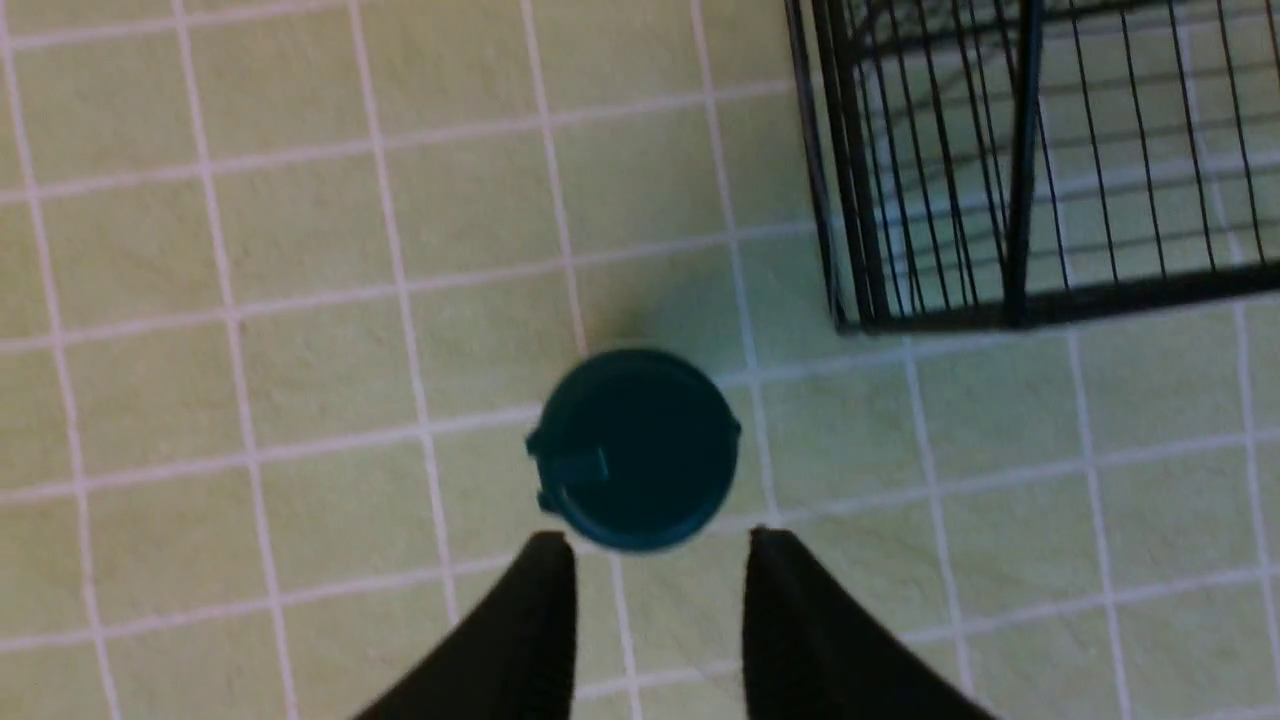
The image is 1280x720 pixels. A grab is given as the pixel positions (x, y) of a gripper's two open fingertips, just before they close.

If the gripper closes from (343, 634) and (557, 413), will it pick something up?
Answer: No

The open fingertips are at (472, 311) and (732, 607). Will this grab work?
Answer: Yes

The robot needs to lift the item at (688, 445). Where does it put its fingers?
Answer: [[495, 502], [758, 374]]

